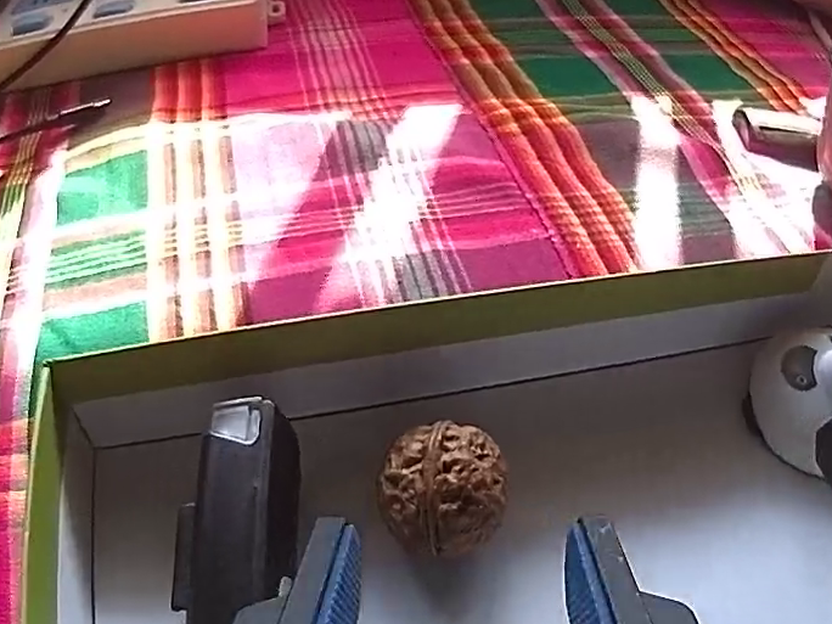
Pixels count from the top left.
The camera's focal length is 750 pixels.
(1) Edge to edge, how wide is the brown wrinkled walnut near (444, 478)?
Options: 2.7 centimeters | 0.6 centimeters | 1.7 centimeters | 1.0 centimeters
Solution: 2.7 centimeters
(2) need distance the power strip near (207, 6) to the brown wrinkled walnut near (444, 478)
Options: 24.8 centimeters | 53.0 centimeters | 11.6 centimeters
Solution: 24.8 centimeters
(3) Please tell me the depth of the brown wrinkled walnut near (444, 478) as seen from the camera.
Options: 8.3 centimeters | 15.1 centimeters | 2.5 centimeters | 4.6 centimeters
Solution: 15.1 centimeters
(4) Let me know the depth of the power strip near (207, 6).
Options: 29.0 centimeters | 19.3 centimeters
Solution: 29.0 centimeters
